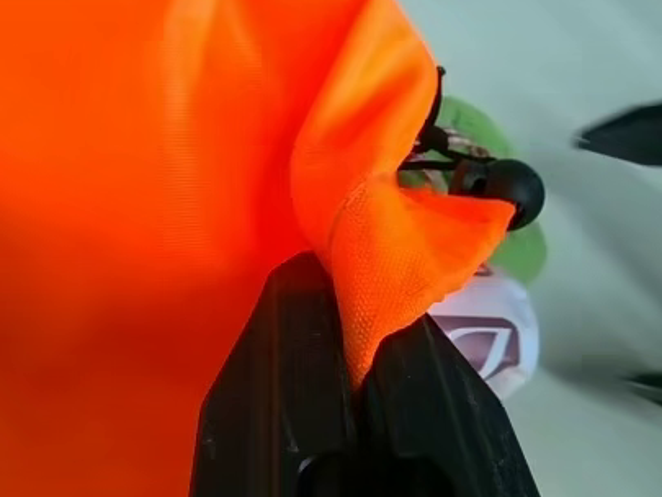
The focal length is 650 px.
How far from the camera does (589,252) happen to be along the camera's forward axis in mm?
239

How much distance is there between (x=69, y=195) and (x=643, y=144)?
0.599 feet

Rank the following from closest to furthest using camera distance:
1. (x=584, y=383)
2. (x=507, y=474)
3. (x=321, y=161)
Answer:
1. (x=507, y=474)
2. (x=321, y=161)
3. (x=584, y=383)

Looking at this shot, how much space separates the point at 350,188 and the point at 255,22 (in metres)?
0.05

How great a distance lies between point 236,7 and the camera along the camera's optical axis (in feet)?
0.38

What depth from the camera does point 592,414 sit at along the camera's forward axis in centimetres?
19.0

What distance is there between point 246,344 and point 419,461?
0.82 inches

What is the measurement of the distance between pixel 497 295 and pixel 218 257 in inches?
2.61

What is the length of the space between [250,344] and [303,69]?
60 mm

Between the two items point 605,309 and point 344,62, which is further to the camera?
point 605,309

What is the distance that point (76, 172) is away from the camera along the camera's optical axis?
0.10 metres

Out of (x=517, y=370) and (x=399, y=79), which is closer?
(x=399, y=79)

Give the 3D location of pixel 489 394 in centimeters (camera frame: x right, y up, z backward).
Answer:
(1.6, -1.5, -6.9)

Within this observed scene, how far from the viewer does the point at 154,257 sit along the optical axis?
0.335 feet

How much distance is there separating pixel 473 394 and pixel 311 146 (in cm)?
4.3

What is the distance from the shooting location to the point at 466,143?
179mm

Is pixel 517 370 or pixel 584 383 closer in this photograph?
pixel 517 370

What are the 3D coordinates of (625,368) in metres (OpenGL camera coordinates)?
(0.090, -0.037, -0.209)

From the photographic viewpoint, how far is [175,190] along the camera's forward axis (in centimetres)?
10.6

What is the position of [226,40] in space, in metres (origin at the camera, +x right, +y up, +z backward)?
(-0.019, 0.038, -0.115)

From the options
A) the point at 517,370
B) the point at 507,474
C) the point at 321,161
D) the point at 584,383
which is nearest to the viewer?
the point at 507,474

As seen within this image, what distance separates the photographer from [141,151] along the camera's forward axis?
10.7 centimetres

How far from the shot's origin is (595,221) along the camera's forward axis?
25.2cm
